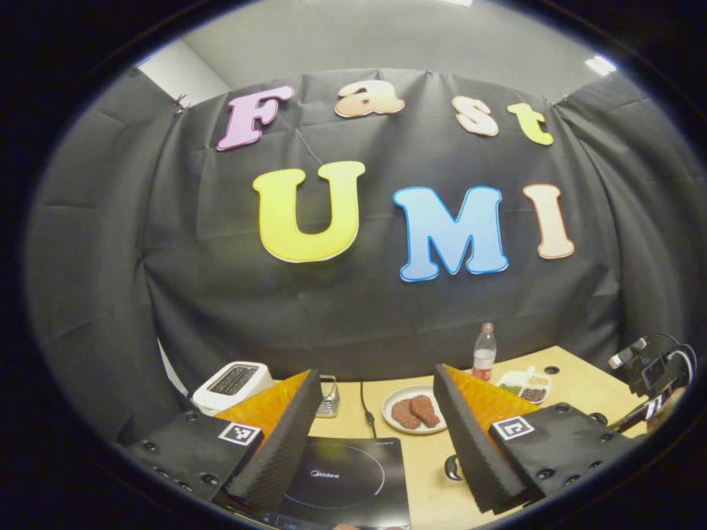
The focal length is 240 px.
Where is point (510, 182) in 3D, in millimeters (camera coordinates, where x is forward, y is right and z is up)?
(690, 583, 356)

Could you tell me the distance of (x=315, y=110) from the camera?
2.468 ft

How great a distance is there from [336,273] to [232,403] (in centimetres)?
49.2

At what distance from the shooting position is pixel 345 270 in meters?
0.694

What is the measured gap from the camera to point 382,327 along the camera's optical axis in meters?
0.706

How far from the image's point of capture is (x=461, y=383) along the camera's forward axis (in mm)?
109

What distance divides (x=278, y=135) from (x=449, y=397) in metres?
0.974

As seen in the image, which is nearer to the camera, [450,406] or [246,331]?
[450,406]

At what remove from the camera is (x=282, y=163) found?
0.732 meters

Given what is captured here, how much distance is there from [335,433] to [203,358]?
1.988 ft

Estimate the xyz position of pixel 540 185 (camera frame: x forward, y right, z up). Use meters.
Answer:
(0.671, 0.738, 0.368)

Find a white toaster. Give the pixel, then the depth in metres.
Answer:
(233, 385), 0.454 metres

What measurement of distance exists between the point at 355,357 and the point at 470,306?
0.423m

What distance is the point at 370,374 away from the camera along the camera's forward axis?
72.6cm

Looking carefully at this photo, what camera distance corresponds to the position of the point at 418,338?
0.707m

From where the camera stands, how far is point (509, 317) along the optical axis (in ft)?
2.236

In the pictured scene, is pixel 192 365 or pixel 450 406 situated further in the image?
pixel 192 365
